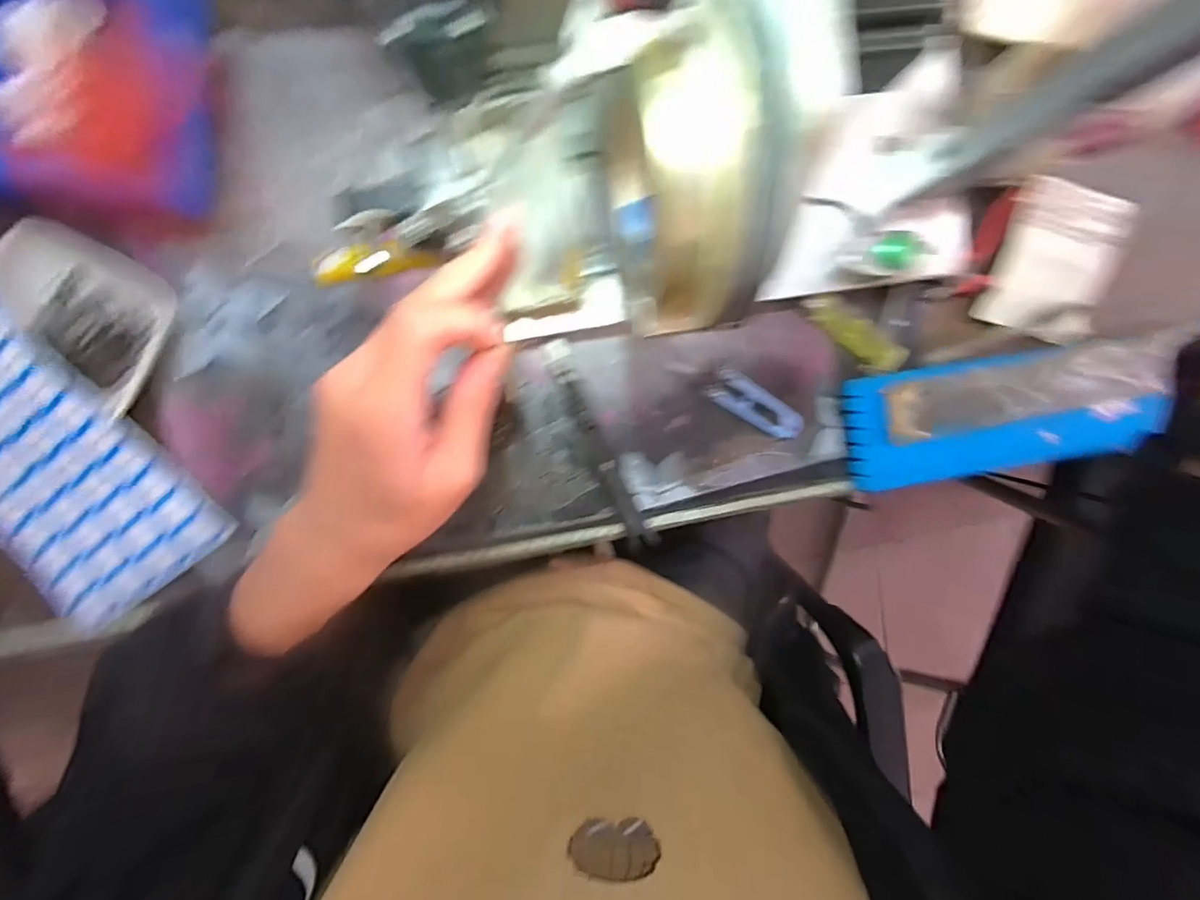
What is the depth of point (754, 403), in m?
0.375
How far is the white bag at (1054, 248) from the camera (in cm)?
37.3
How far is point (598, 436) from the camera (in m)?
0.365
